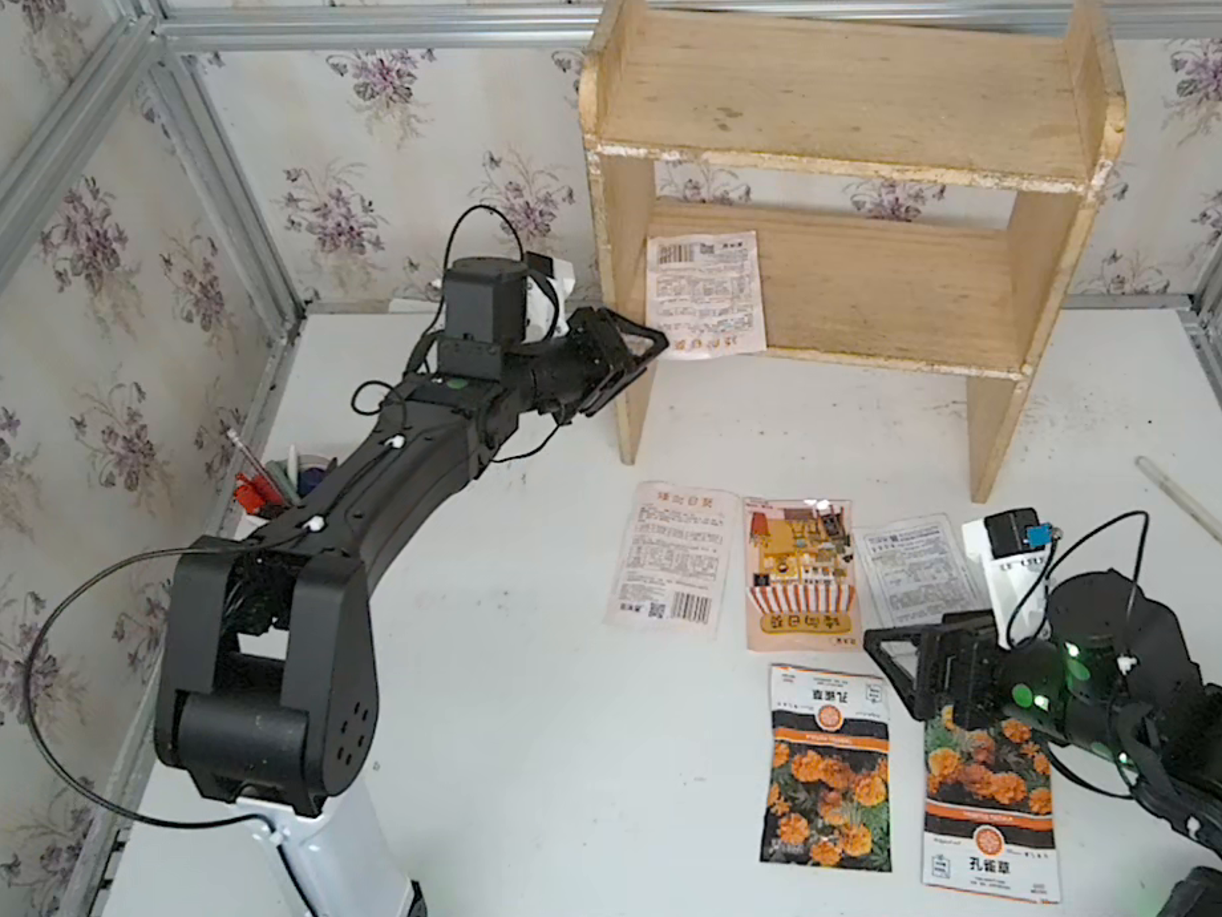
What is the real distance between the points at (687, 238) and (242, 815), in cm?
64.9
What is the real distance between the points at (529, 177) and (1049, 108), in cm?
60.4
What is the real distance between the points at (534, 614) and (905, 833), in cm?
40.0
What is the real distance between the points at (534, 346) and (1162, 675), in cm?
50.7
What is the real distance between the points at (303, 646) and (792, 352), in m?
0.531
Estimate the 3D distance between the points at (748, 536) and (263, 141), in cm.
69.1
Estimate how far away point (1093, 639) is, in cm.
55.4
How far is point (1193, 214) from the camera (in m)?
1.187
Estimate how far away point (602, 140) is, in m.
0.750
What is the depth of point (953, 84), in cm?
80.3
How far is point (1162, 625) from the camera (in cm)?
54.8
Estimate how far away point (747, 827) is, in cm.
83.4
